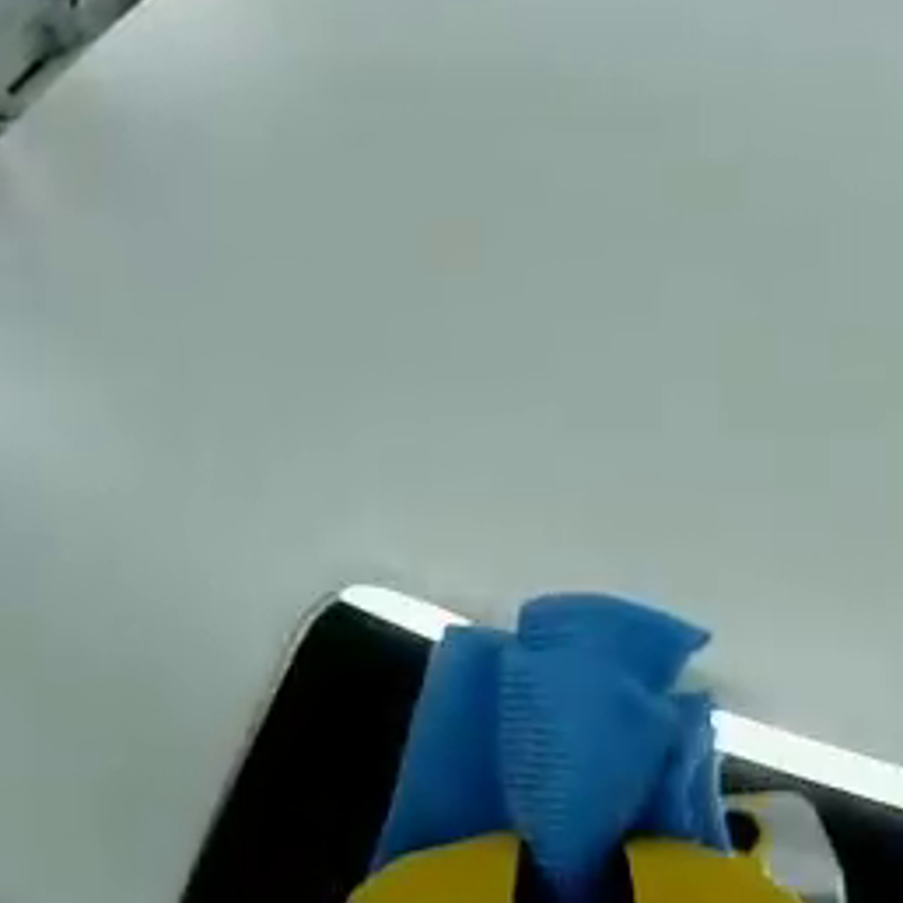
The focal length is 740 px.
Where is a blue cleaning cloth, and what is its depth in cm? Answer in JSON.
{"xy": [551, 736], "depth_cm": 11.0}
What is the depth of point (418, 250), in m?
0.22
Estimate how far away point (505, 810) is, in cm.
11.0
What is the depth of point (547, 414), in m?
0.18
